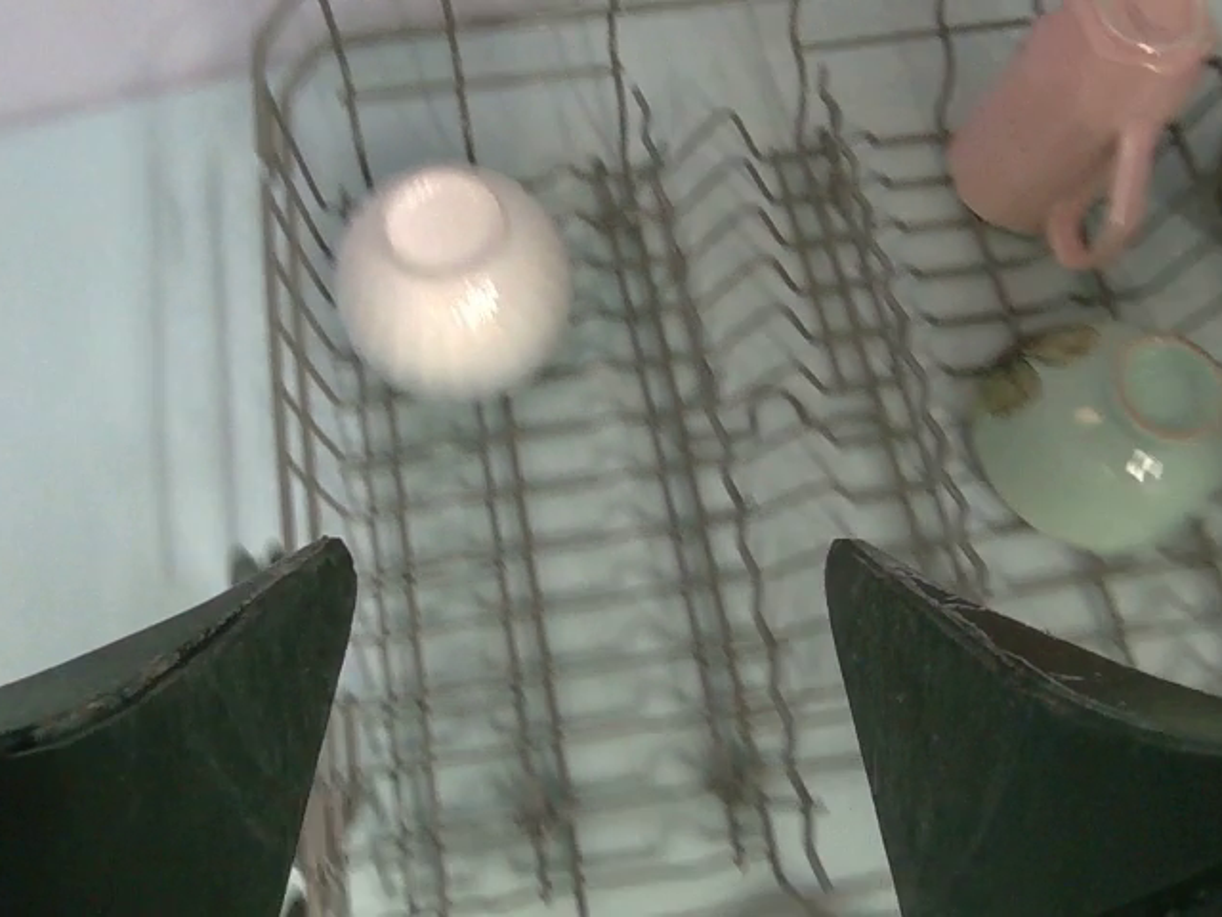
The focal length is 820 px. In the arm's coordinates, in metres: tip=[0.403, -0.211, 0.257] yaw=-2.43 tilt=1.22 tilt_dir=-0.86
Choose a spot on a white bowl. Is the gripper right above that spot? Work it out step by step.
White bowl: pixel (451, 256)
Where the gripper would land: (583, 672)
Offset right in the image ≈ -0.058 m
Offset up in the image ≈ 0.169 m
Image right, in the arm's axes = (cos(yaw), sin(yaw)) = (cos(-2.43), sin(-2.43)) = (-0.757, -0.653)
Image up, in the arm's axes = (-sin(yaw), cos(yaw)) = (0.653, -0.757)
Move = offset right * image right + offset up * image up = -0.058 * (-0.757, -0.653) + 0.169 * (0.653, -0.757) = (0.154, -0.090) m
New position = tip + move = (0.403, -0.211) + (0.154, -0.090) = (0.557, -0.301) m
Distance to move = sqrt(0.154^2 + (-0.090)^2) = 0.178 m
Lined up (within 0.02 m)? 0.178 >= 0.02, so no
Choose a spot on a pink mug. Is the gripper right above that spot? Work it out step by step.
Pink mug: pixel (1053, 148)
Where the gripper would land: (583, 672)
Offset right in the image ≈ 0.228 m
Offset up in the image ≈ 0.242 m
Image right, in the arm's axes = (cos(yaw), sin(yaw)) = (cos(-2.43), sin(-2.43)) = (-0.757, -0.653)
Image up, in the arm's axes = (-sin(yaw), cos(yaw)) = (0.653, -0.757)
Move = offset right * image right + offset up * image up = 0.228 * (-0.757, -0.653) + 0.242 * (0.653, -0.757) = (-0.015, -0.332) m
New position = tip + move = (0.403, -0.211) + (-0.015, -0.332) = (0.388, -0.543) m
Distance to move = sqrt((-0.015)^2 + (-0.332)^2) = 0.332 m
Lined up (within 0.02 m)? 0.332 >= 0.02, so no
